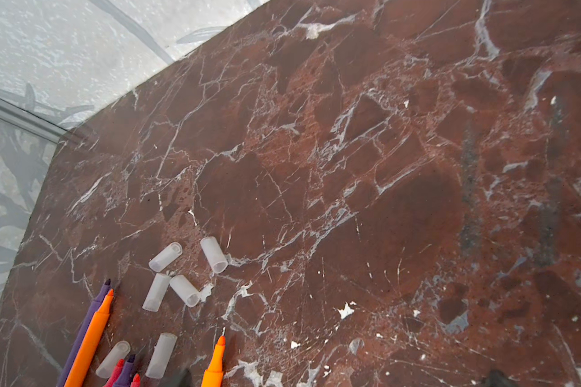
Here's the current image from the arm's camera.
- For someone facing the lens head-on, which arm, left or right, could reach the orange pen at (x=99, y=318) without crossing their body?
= right
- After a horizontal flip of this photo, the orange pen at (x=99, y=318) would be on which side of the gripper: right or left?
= right
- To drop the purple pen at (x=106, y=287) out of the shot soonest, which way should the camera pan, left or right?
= right
